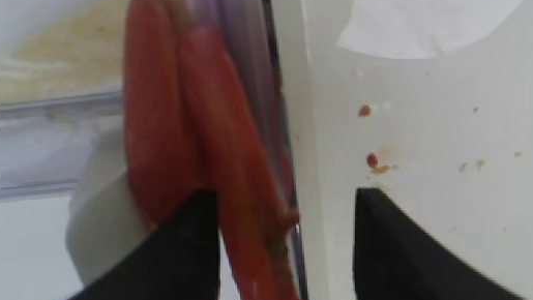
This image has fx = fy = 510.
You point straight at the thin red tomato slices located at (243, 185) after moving 10 millimeters to the left and 15 millimeters up.
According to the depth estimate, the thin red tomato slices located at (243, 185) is 110 millimeters from the camera.
